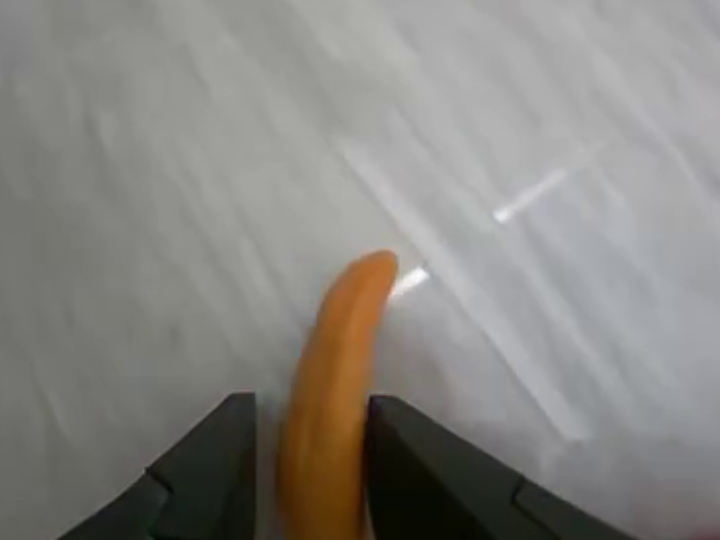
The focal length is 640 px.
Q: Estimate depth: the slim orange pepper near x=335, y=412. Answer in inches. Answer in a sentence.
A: The estimated depth of the slim orange pepper near x=335, y=412 from the camera is 3.9 in.
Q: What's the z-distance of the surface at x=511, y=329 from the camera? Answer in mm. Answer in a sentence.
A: In camera coordinates, the surface at x=511, y=329 has a depth of 109 mm.
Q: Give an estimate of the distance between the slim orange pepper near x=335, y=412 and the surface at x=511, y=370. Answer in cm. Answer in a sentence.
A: A straight line from the slim orange pepper near x=335, y=412 to the surface at x=511, y=370 would be 3.0 cm long.
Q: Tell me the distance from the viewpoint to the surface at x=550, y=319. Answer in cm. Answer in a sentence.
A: The surface at x=550, y=319 appears at a camera distance of 10.9 cm.
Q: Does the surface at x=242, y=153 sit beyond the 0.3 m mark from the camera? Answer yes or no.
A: no
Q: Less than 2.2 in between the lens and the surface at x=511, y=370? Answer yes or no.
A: no
